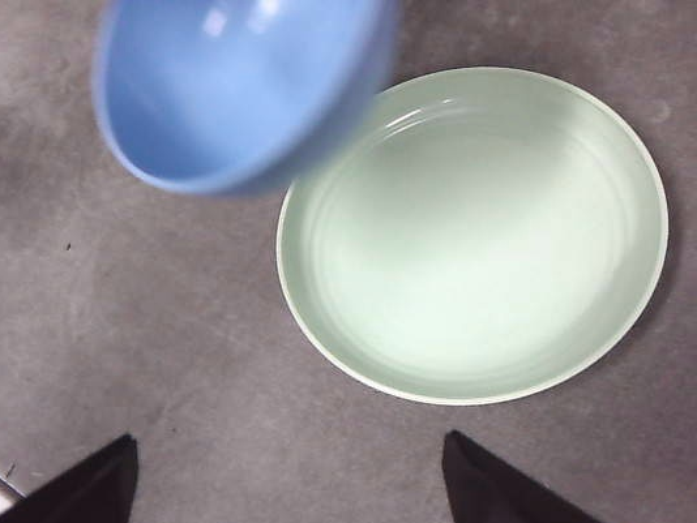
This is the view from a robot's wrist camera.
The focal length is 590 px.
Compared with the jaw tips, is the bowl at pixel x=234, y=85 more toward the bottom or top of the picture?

Top.

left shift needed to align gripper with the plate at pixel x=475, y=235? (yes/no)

No.

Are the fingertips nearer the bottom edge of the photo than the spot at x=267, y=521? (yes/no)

No.

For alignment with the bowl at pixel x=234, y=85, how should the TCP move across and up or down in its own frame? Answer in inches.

left: 1.2, up: 2.8

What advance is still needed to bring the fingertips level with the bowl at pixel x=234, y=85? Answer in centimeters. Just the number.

24.4

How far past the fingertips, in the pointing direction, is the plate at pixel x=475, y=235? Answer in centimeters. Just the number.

22.2

